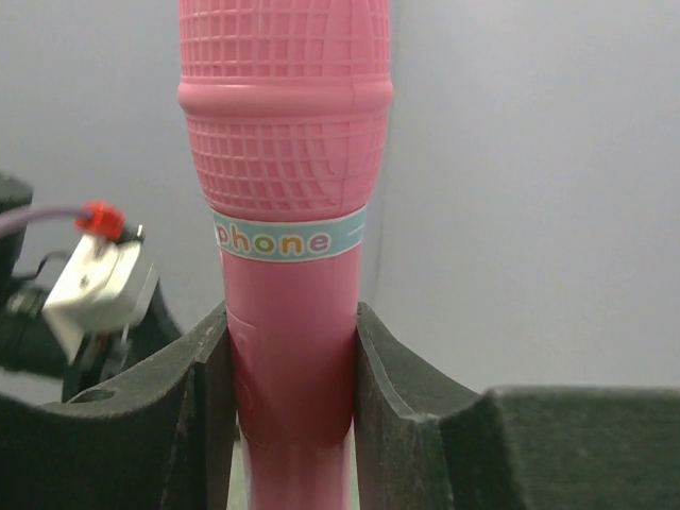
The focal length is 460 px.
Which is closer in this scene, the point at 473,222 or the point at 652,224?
the point at 652,224

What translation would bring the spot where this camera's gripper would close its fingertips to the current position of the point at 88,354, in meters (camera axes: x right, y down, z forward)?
(-0.137, 0.041, 0.118)

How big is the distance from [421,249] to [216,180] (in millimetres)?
697

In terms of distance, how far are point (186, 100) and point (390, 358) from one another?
0.066 m

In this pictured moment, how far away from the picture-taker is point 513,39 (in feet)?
1.806

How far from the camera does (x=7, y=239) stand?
0.268 m

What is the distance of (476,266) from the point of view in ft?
2.190

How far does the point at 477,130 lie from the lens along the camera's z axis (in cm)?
62.2

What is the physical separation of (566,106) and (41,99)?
1.943 ft

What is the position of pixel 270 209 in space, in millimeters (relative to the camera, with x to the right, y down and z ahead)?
(-14, -9, 92)

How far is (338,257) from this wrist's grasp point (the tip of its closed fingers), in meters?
0.052

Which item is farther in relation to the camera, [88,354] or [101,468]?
[88,354]

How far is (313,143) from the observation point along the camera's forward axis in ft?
0.280

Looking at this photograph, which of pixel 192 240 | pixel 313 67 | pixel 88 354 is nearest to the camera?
pixel 313 67

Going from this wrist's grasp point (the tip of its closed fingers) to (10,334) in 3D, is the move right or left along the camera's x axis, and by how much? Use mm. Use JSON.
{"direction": "left", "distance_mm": 193}

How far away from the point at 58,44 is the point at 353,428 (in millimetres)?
570

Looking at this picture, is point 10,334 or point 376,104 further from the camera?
point 10,334

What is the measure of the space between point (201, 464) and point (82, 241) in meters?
0.204

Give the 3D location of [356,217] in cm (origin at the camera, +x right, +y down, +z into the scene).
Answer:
(0.3, -0.8, 10.1)

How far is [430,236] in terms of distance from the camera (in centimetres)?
74.4

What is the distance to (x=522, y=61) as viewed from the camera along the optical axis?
54.6 cm

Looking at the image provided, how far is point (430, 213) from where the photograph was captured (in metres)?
0.734

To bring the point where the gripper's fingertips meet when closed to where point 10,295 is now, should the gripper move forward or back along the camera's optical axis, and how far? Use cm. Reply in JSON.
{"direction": "forward", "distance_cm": 13.3}

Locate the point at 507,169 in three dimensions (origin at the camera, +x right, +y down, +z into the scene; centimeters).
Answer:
(21.0, -10.8, 59.2)

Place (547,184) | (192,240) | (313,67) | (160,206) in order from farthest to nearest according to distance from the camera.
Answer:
(192,240), (160,206), (547,184), (313,67)

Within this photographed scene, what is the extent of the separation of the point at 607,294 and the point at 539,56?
0.896 ft

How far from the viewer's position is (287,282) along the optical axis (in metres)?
0.100
